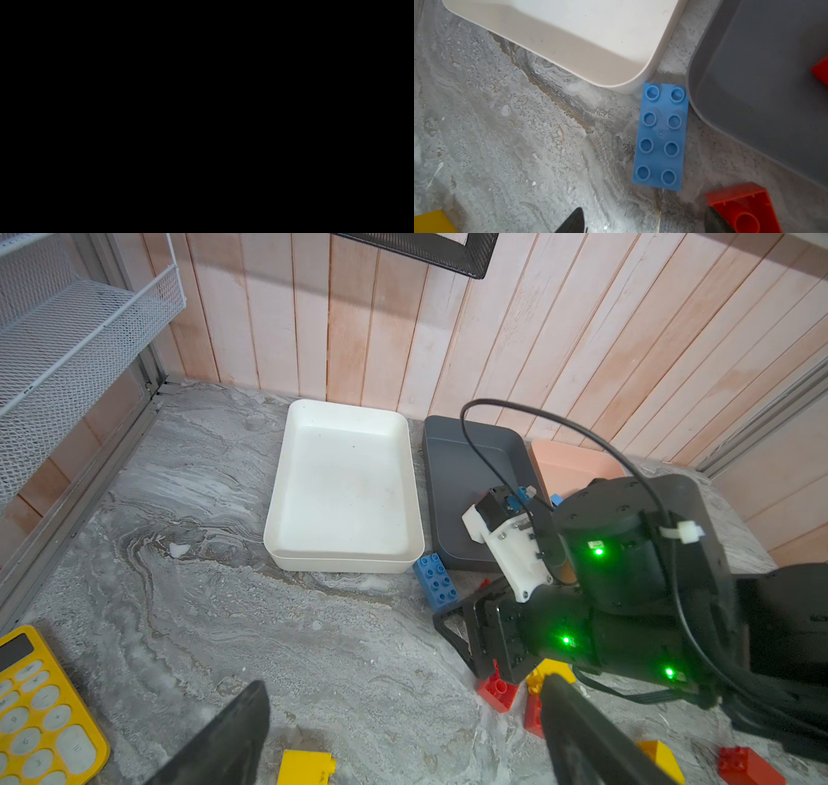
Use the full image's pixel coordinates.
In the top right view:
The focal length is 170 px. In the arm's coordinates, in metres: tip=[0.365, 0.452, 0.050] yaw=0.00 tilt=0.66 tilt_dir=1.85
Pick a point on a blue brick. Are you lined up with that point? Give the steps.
Blue brick: pixel (661, 136)
Where the gripper would land if lowered straight down: (650, 199)
Gap right in the picture: about 0.011 m
Gap up in the picture: about 0.043 m
Picture right, in the arm's axes = (cos(yaw), sin(yaw)) = (cos(0.00), sin(0.00)) = (1.000, 0.000)
Picture up, in the arm's axes = (-sin(yaw), cos(yaw)) = (0.000, 1.000)
Move = gap right * picture right + gap up * picture up = 0.011 * (1.000, 0.000) + 0.043 * (0.000, 1.000) = (0.011, 0.043) m
Target = tip + move = (0.365, 0.452) + (0.011, 0.043) = (0.376, 0.495) m
Length of the move = sqrt(0.011^2 + 0.043^2) = 0.044 m
Lined up (within 0.02 m)? 0.044 >= 0.02, so no
